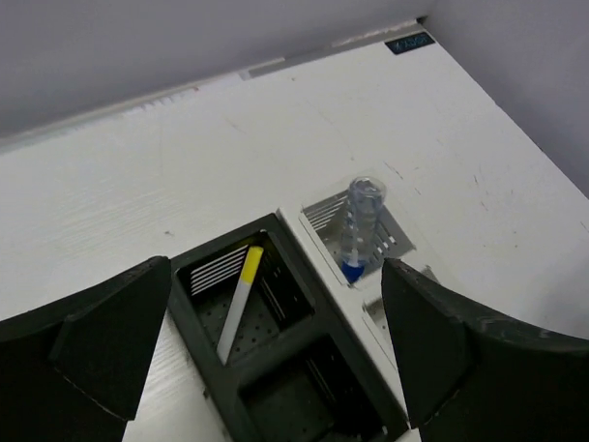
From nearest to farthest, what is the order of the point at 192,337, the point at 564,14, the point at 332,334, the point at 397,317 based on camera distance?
1. the point at 397,317
2. the point at 192,337
3. the point at 332,334
4. the point at 564,14

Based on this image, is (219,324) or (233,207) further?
(233,207)

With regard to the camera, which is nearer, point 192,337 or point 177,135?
point 192,337

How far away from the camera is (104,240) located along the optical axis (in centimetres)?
39.6

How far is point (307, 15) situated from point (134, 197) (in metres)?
0.37

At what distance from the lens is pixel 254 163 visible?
48.5 cm

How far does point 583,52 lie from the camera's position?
1.895 feet

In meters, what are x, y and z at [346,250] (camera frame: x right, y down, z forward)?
(0.049, 0.027, 0.356)

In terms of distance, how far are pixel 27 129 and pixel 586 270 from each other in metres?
0.76

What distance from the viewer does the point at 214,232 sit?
0.43 metres

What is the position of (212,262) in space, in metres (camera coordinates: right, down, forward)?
(-0.065, 0.033, 0.300)

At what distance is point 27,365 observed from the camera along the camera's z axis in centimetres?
6.7

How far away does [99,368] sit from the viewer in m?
0.09

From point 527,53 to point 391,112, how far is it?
0.27 m

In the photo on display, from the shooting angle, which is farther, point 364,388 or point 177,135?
point 177,135

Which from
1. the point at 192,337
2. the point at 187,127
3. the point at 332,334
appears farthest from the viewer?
the point at 187,127

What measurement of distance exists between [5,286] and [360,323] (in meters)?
0.33

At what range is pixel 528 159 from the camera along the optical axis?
24.32 inches

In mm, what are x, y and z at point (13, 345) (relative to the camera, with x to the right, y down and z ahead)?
(-49, 22, 64)

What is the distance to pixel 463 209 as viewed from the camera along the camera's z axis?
53.7 cm

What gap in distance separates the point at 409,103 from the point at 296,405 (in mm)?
479

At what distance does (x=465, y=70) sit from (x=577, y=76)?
7.47 inches

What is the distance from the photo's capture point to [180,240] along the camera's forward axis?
1.366 ft
